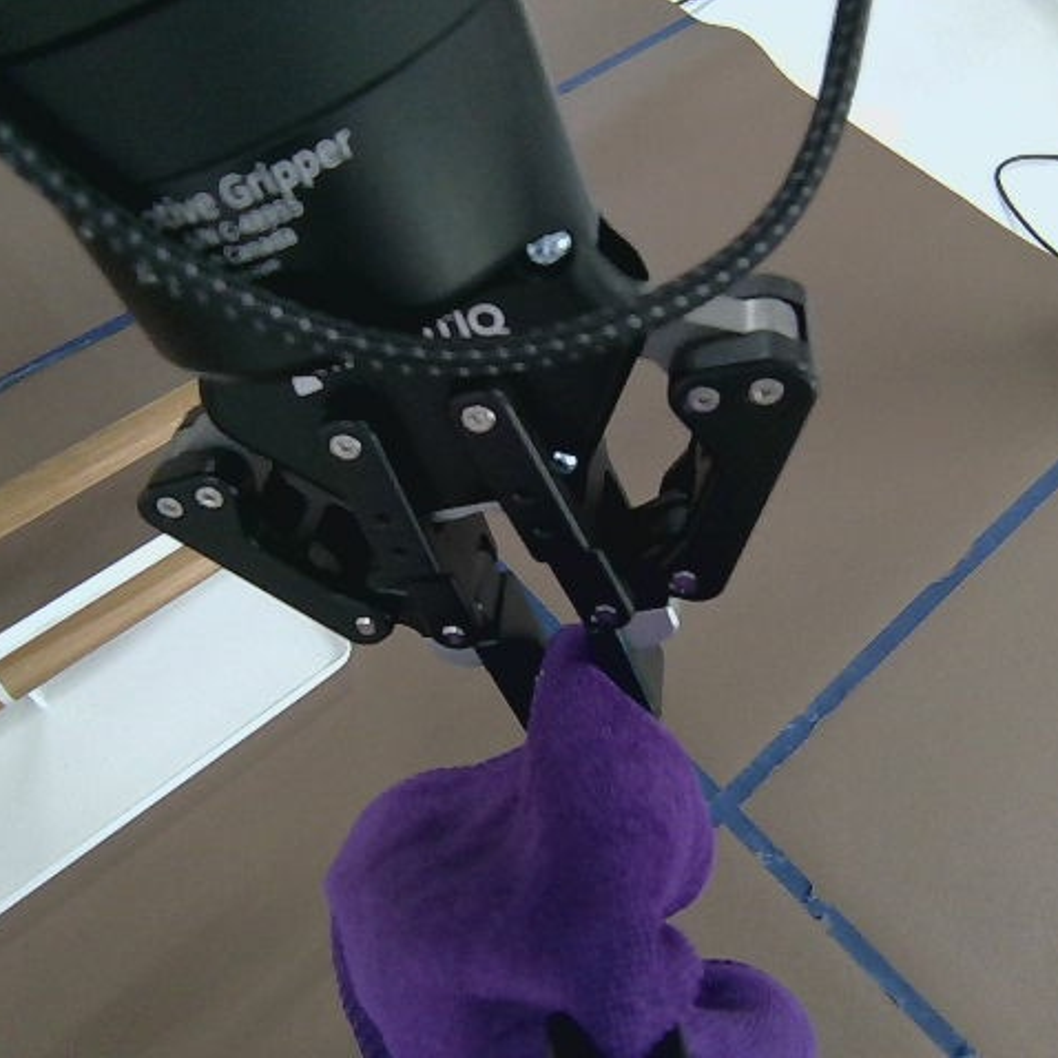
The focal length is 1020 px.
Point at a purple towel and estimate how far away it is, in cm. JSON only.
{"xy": [507, 890], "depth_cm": 16.0}
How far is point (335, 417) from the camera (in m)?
0.15
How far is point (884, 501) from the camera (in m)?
0.53
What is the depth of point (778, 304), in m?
0.15
